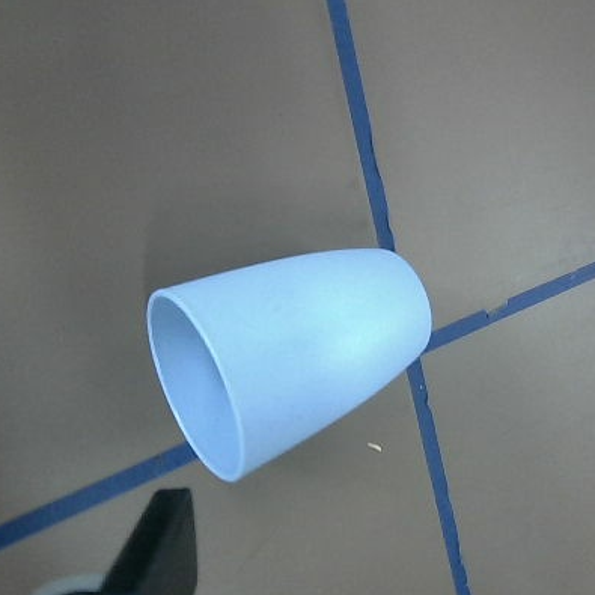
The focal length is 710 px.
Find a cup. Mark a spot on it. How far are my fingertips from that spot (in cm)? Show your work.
Where the fingertips would meet: at (405, 501), depth ≈ 15.9 cm
Cup: at (270, 348), depth ≈ 25.2 cm
Forward = object depth − fingertip depth = 25.2 − 15.9 = 9.3 cm
Right of the fingertips ≈ -4.1 cm
Down from the fingertips ≈ -3.2 cm
Total distance = √(forward² + right² + down²) = √(9.3² + (-4.1)² + (-3.2)²) = 10.7 cm
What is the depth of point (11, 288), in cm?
27.4
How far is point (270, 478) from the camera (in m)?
0.342
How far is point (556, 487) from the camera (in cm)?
44.6
